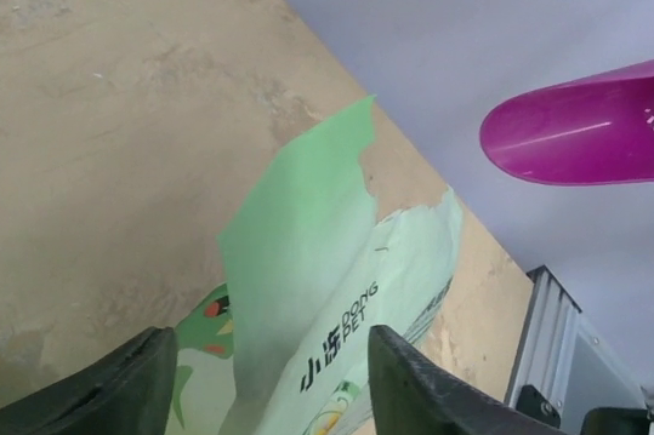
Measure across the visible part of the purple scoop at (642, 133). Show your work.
Physical size ≈ 5.6 cm
Edges: (639, 63), (645, 180)
Size in pixels = sqrt((645 - 639)^2 + (180 - 63)^2) = 117 px
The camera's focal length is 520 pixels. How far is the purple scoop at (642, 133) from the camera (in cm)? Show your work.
Distance = focal length * physical size / size in pixels = 520 * 5.6 / 117 = 24.9 cm
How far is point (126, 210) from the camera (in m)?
0.429
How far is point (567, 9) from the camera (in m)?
0.544
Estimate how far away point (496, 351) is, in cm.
64.8
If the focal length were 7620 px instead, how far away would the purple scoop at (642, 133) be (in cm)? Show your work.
Distance = focal length * physical size / size in pixels = 7620 * 5.6 / 117 = 364.7 cm
